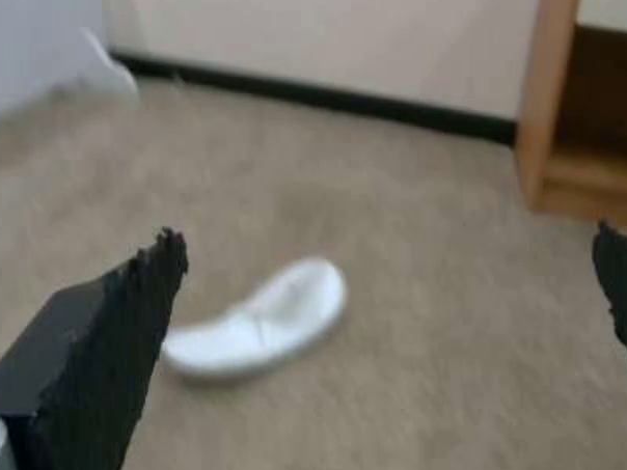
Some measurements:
Taking depth into account, what's the distance between the surface at <8, 313> and the surface at <152, 446>?
28.1 cm
Taking depth into account, what's the distance between the surface at <390, 33> and the surface at <288, 8>?
26.4 cm
Taking depth into account, what's the distance between the surface at <304, 370> and the surface at <576, 408>?
33.2 cm
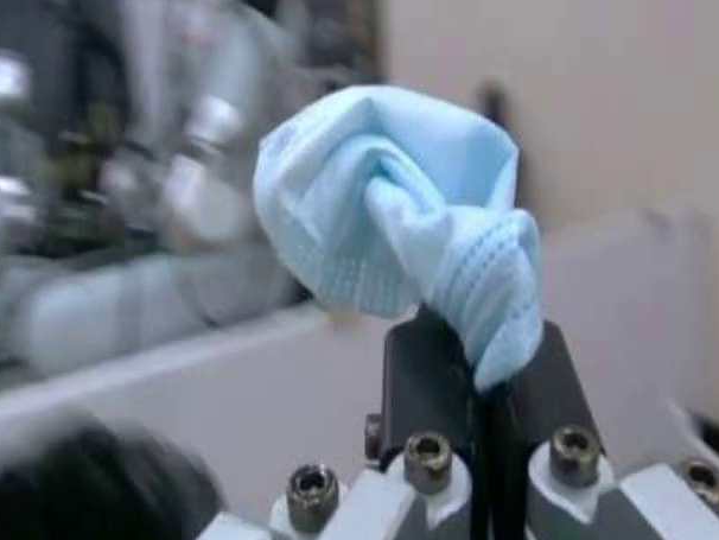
Taking depth into account, what's the distance between the surface at <555, 310> and the surface at <642, 442>?
32.4 cm
Taking depth into account, what's the distance between the surface at <374, 183> and the surface at <697, 20>?
127.8 cm
Taking depth into account, what's the distance between the surface at <501, 84> and the surface at <412, 162>?
163.2 cm
